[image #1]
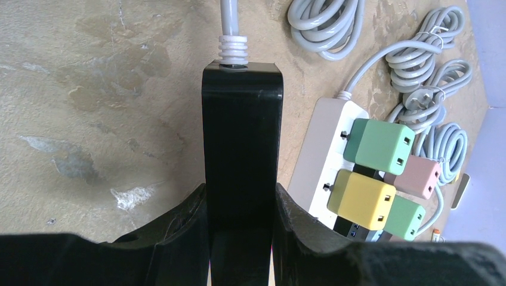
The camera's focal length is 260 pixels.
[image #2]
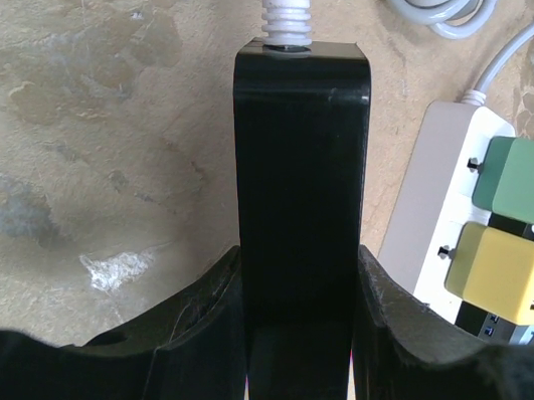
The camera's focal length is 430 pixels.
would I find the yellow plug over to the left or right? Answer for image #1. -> right
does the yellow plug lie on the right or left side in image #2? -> right
